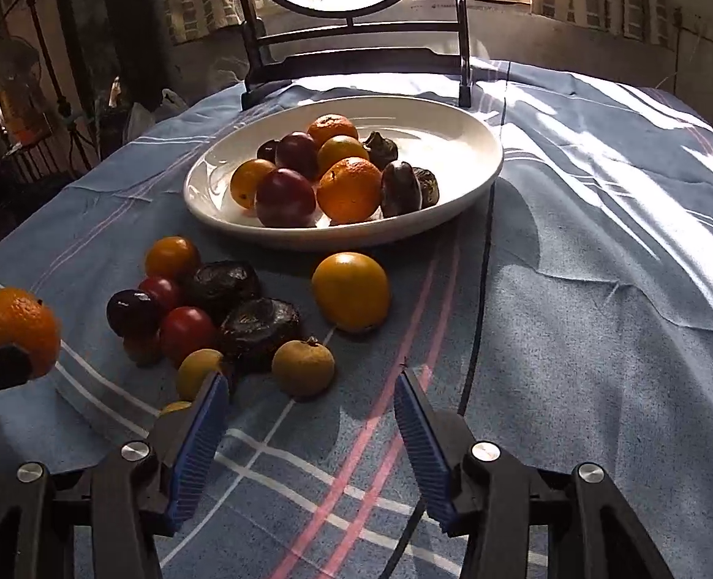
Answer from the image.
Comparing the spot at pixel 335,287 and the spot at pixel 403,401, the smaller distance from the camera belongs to the spot at pixel 403,401.
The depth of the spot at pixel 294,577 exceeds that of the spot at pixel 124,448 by three centimetres.
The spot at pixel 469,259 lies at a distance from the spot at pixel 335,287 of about nine centimetres.
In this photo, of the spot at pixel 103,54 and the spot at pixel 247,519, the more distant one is the spot at pixel 103,54.
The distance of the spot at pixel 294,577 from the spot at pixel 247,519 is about three centimetres.
